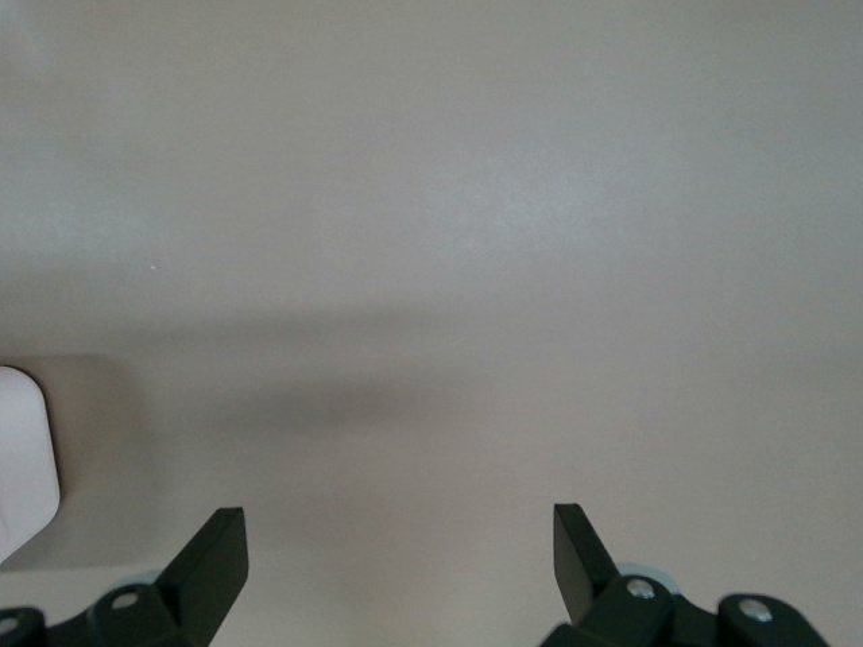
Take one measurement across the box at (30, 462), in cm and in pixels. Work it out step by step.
Physical size ~ 17.1 cm
Edge pixels: (30, 376), (30, 538)
Apparent size = 538 - 376 = 162 px
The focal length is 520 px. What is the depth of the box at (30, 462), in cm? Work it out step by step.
Depth = focal length * physical size / apparent size = 520 * 17.1 / 162 = 54.9 cm
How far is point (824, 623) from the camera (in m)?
0.607
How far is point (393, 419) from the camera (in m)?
0.582
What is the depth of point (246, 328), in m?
0.570
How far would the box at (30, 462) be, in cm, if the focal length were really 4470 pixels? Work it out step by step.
Depth = focal length * physical size / apparent size = 4470 * 17.1 / 162 = 471.8 cm
